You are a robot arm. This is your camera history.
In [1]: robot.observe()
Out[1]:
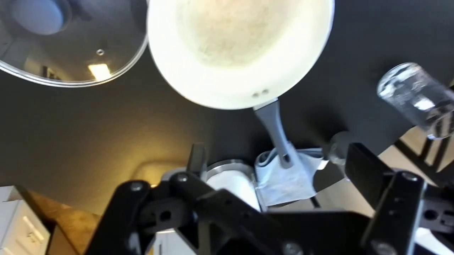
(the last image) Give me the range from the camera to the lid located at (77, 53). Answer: Maybe 40.1 cm.
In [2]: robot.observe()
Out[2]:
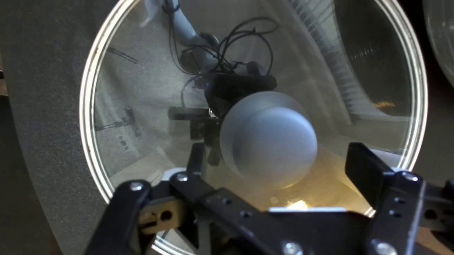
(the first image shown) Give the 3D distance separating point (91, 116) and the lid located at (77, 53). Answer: They're about 12.2 cm apart.
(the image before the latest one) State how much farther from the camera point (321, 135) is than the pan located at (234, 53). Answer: That's about 20.0 cm.
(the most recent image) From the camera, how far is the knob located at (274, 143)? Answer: That's 14.9 cm.
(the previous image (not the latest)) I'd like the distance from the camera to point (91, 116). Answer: It's 47.8 cm away.
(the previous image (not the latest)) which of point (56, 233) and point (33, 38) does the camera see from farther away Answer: Farther: point (56, 233)
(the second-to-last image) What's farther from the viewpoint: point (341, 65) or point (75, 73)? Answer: Point (341, 65) is further.
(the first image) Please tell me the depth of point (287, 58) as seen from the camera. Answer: Roughly 42.7 cm.
